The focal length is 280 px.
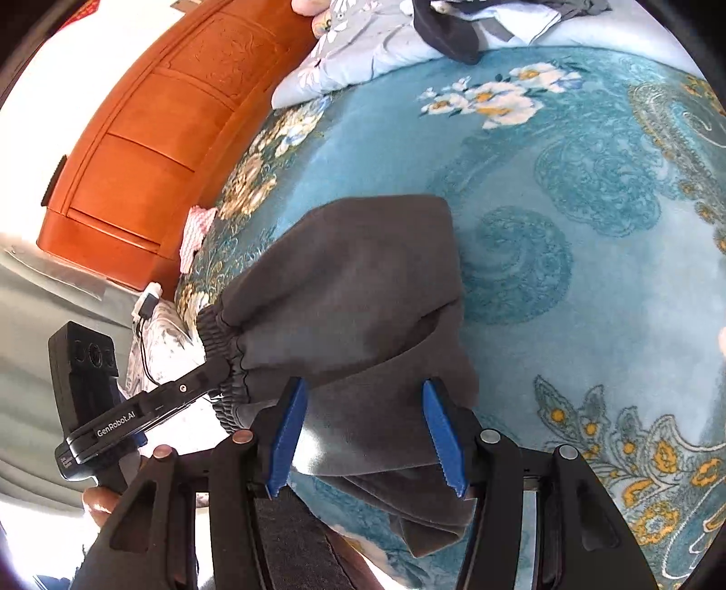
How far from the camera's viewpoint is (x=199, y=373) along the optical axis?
16.3 cm

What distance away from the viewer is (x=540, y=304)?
0.15 m

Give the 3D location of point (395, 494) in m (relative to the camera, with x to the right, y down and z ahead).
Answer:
(0.019, 0.100, 0.128)

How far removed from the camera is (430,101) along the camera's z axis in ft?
0.90

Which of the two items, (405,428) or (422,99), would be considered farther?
(422,99)

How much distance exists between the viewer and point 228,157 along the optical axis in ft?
2.49

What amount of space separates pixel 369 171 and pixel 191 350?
512 mm

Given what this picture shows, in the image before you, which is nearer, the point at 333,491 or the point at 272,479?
the point at 272,479

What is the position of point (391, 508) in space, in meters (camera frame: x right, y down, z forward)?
(0.018, 0.114, 0.131)

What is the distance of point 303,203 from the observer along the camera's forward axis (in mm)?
377

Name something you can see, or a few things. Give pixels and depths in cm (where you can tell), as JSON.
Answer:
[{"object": "waistband", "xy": [223, 345], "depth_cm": 17.6}, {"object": "orange wooden headboard", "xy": [150, 136]}]

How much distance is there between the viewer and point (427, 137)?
25.8 cm

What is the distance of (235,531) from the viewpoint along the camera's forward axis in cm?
4.1

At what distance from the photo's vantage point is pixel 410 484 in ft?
0.41

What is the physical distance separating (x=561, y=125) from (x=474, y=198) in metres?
0.12

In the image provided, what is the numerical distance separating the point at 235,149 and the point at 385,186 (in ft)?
2.60

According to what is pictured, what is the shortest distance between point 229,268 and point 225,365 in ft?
1.24
